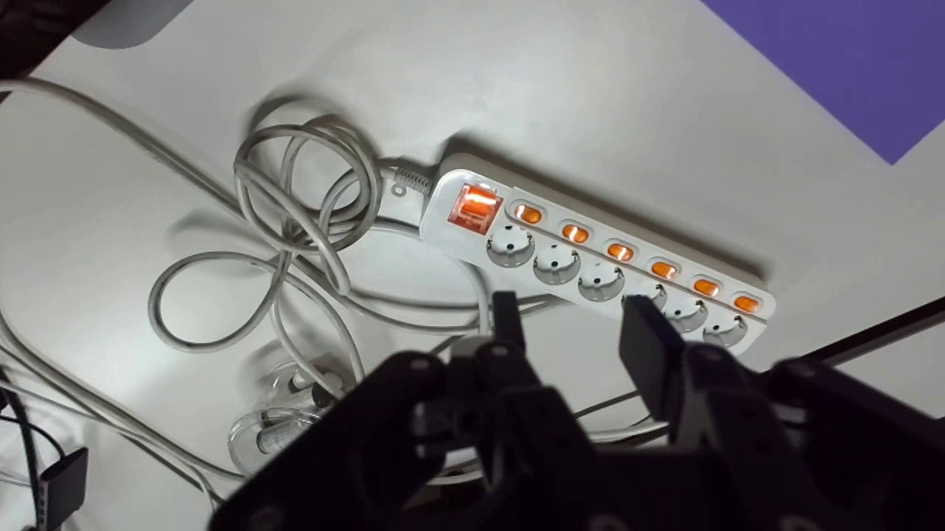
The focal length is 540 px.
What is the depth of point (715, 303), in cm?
46.5
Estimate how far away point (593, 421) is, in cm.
59.6
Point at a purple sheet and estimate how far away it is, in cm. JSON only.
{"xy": [858, 49], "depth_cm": 39.1}
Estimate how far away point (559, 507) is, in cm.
7.2
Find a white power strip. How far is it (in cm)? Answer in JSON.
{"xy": [500, 222], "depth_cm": 42.6}
